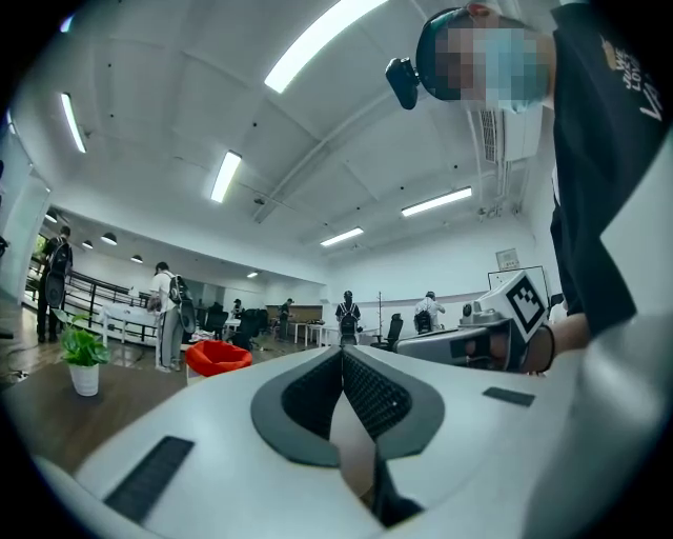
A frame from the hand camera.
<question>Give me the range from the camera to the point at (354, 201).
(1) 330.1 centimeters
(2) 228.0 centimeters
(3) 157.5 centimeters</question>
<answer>(1)</answer>
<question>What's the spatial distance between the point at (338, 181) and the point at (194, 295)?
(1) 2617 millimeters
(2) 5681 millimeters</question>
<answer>(2)</answer>
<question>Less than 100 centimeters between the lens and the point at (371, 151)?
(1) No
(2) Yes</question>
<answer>(1)</answer>
